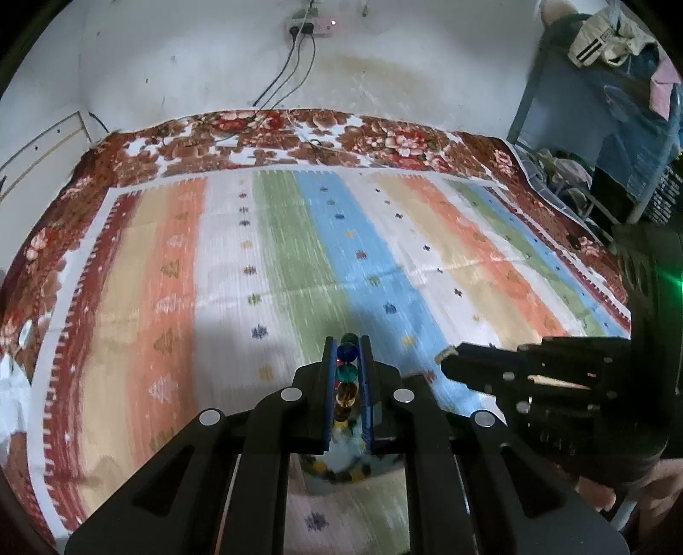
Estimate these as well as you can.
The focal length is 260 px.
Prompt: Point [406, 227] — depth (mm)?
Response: Maybe 546 mm.

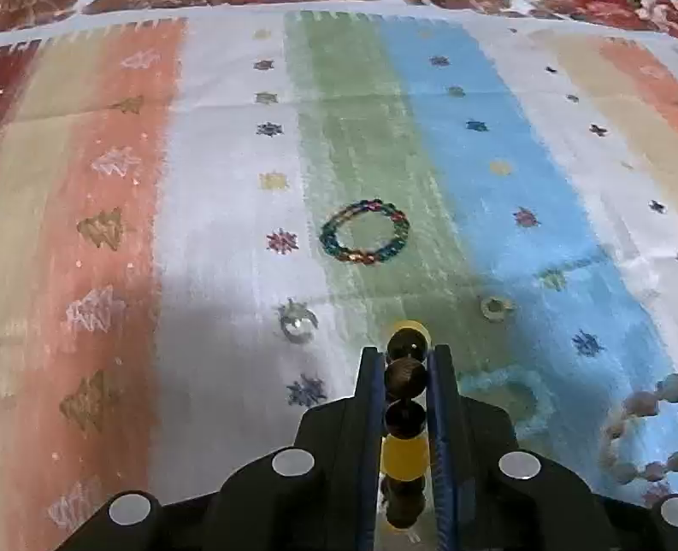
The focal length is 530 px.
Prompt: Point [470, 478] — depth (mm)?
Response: Maybe 72 mm.

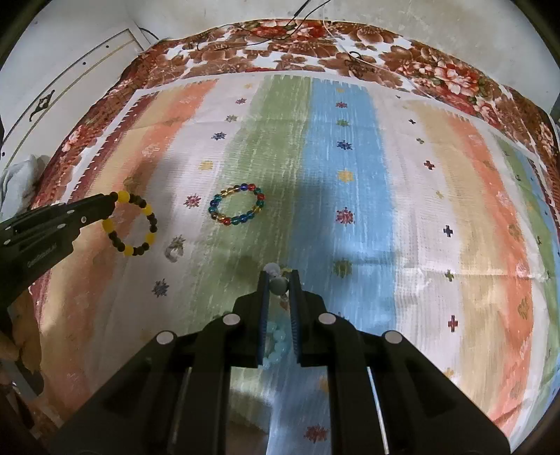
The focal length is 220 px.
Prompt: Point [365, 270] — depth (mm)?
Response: Maybe 206 mm.

